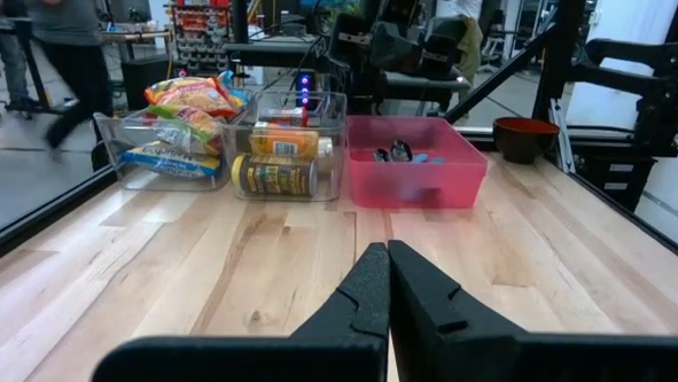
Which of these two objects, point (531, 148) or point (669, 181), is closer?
point (531, 148)

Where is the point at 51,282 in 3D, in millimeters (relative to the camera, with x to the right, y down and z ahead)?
(-267, 85, 349)

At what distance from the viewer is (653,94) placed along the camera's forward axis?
68.8cm

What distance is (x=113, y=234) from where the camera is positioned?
42.6 cm

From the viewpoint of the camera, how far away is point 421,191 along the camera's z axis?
1.624ft

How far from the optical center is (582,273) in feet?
1.22

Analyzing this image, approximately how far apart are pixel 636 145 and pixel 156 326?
2.854 ft

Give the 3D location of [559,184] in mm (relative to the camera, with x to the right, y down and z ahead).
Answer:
(353, -11, 583)

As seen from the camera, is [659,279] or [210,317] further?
[659,279]

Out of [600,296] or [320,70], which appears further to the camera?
[320,70]

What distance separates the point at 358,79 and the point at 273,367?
2.197 ft

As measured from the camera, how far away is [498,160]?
26.85 inches

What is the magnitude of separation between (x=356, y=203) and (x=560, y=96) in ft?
1.54

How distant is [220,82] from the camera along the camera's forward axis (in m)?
0.68

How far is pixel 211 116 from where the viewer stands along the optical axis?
1.895 ft

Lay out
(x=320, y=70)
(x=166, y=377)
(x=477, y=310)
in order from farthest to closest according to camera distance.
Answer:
(x=320, y=70)
(x=477, y=310)
(x=166, y=377)

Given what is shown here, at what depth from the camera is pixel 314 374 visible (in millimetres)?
36

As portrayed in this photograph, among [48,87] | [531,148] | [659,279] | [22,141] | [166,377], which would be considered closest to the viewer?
[166,377]

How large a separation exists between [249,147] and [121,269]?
21.0 cm

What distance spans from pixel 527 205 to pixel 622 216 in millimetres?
122

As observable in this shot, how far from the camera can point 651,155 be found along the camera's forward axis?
2.348 ft

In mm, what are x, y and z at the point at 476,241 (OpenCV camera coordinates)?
(160, 59, 426)

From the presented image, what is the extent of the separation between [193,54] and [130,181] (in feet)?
15.20
